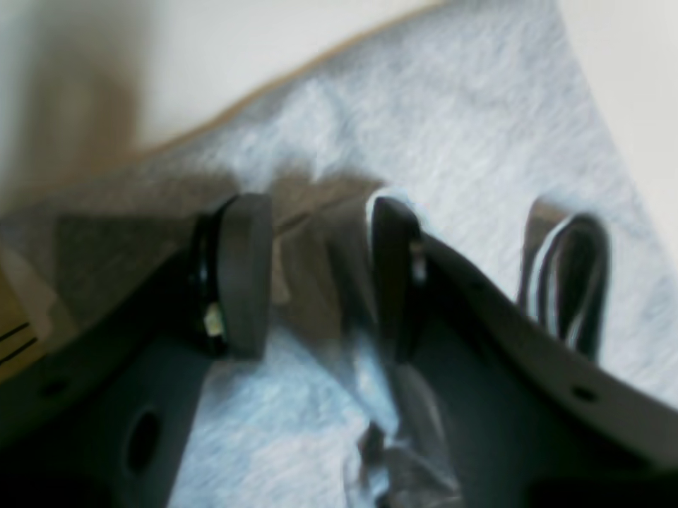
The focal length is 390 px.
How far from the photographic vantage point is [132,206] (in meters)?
0.146

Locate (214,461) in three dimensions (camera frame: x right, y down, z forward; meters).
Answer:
(-0.048, 0.081, 0.147)

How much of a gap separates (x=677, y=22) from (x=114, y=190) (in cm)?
25.4

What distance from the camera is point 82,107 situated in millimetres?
159

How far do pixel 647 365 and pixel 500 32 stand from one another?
0.154 meters

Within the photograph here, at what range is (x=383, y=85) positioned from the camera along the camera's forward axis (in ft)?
0.537

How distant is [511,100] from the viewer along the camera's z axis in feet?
0.555

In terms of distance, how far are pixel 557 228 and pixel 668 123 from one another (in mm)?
71

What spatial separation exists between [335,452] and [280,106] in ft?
0.458

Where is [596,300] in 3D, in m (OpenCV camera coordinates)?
(0.101, 0.018, 0.157)

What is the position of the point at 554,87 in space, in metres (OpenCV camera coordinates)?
(0.093, -0.072, 0.172)

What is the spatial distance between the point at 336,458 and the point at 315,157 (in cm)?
12.0

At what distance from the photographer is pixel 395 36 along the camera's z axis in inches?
6.56

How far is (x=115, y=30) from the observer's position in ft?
0.525

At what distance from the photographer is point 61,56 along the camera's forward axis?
158 mm

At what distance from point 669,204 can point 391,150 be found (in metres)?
0.124

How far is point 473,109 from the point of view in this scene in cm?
16.6

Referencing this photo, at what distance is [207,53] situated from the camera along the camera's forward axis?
6.41 inches
